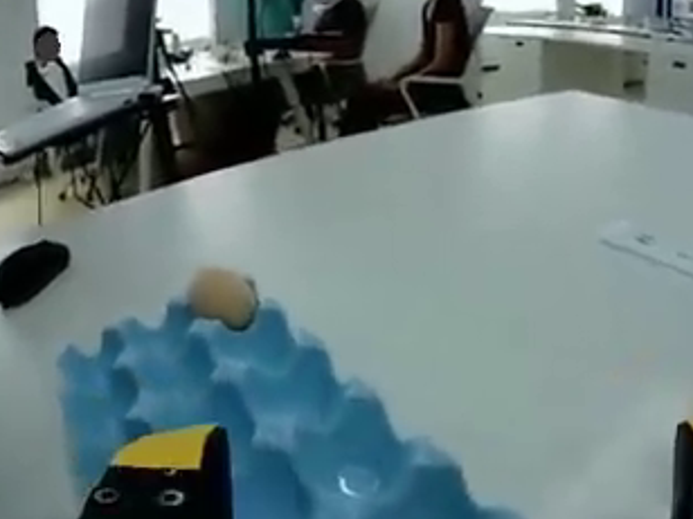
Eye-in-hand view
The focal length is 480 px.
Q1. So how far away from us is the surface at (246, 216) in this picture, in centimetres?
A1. 51.0 centimetres

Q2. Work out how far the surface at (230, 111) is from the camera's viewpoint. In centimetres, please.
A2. 234.1 centimetres

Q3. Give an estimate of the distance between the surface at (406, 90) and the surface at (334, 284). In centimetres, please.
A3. 189.6 centimetres

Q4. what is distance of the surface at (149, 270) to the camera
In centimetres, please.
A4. 42.5 centimetres

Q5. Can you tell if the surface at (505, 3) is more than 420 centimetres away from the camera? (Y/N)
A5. Y

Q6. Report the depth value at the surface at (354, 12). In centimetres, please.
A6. 246.4 centimetres

